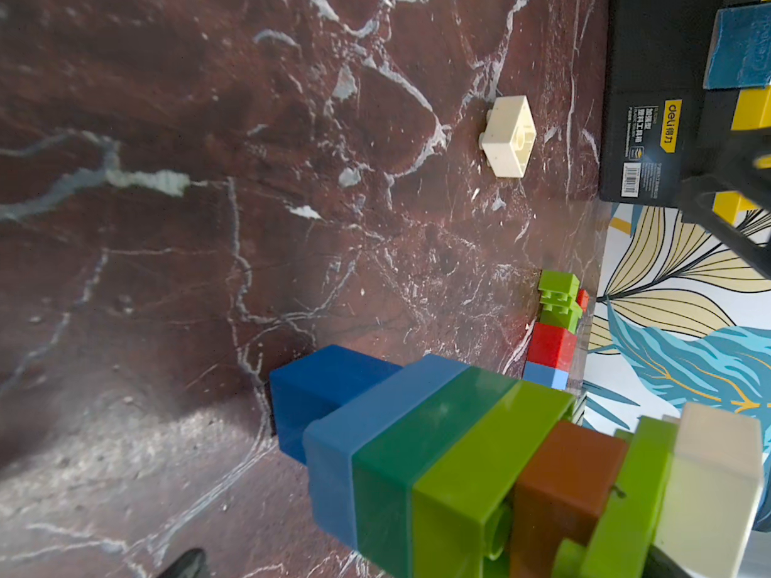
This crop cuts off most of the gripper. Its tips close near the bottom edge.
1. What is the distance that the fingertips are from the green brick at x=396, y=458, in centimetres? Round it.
2 centimetres
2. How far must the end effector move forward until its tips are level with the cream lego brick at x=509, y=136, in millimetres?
210 millimetres
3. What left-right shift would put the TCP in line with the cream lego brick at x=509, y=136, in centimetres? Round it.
right: 5 centimetres
